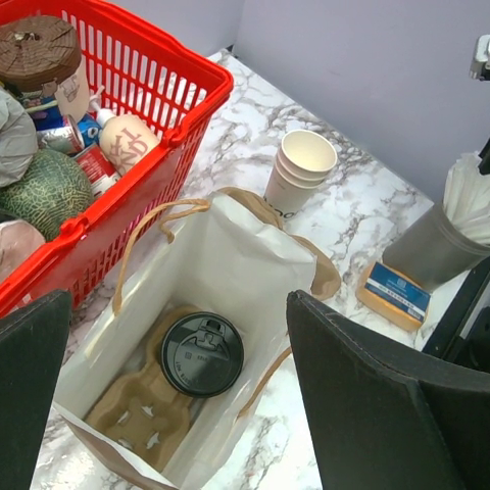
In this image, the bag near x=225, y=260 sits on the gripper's right.
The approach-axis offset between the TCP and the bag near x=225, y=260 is 0.18 metres.
